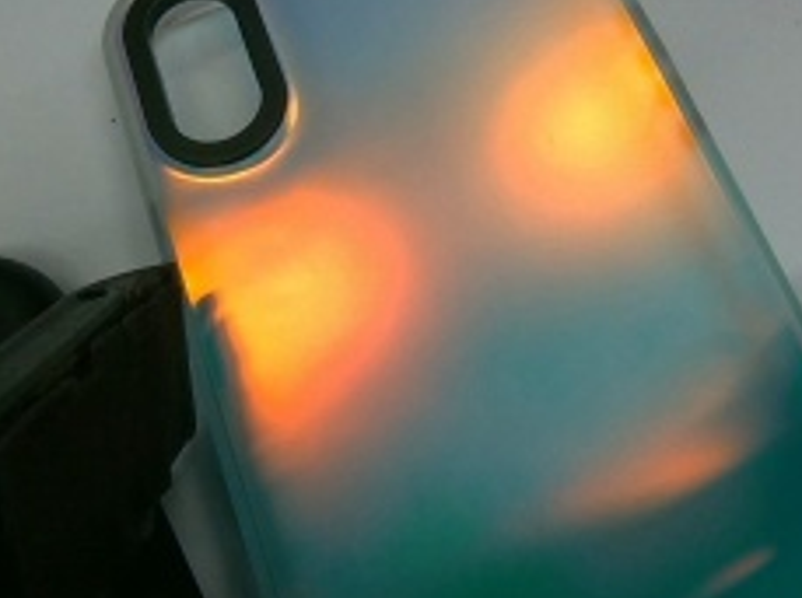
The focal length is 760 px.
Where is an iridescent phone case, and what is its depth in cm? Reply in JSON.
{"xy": [562, 505], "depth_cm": 8.6}
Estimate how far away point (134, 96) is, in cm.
11.0
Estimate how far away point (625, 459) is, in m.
0.088
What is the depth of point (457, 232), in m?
0.106
